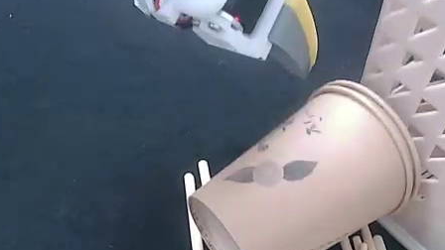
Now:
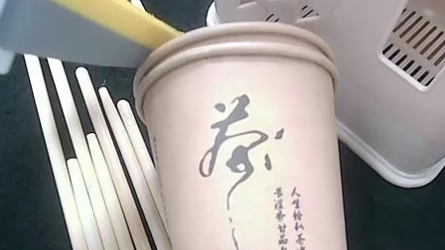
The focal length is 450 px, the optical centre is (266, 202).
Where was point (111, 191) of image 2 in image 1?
out of view
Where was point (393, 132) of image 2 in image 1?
out of view
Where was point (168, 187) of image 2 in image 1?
out of view
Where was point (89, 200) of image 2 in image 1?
out of view
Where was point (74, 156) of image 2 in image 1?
out of view
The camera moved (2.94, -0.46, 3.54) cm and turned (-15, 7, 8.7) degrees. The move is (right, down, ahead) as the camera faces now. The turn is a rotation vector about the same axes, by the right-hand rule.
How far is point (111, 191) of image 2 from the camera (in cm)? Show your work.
Same point in image 1: out of view, so can't triangulate
Depth by eye ≈ 18.9 cm
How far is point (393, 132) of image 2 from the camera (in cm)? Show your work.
Same point in image 1: out of view, so can't triangulate
Depth by eye ≈ 19.1 cm
